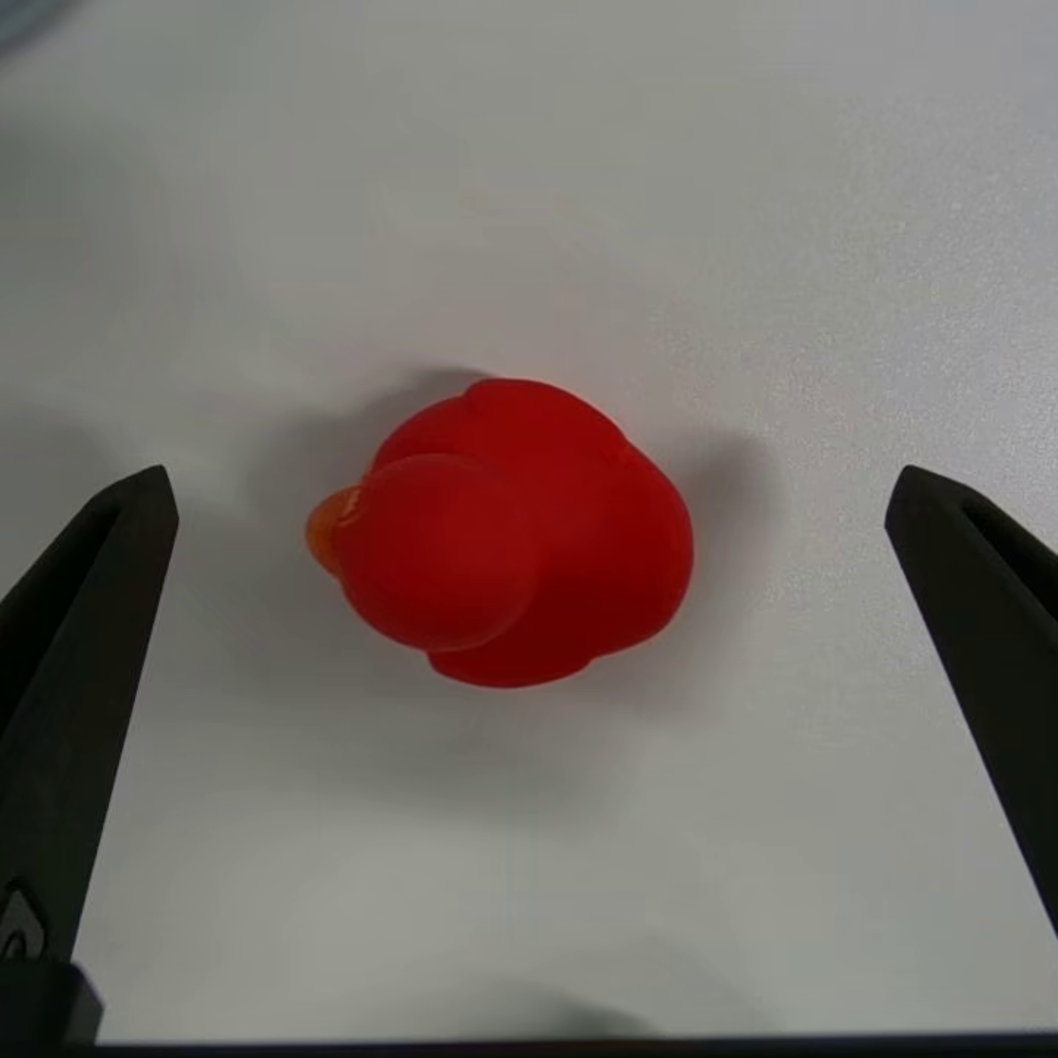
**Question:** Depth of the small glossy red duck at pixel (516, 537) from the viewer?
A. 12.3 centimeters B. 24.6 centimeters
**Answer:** A.

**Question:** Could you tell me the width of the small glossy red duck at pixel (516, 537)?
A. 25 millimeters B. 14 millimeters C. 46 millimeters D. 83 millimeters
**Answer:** C.

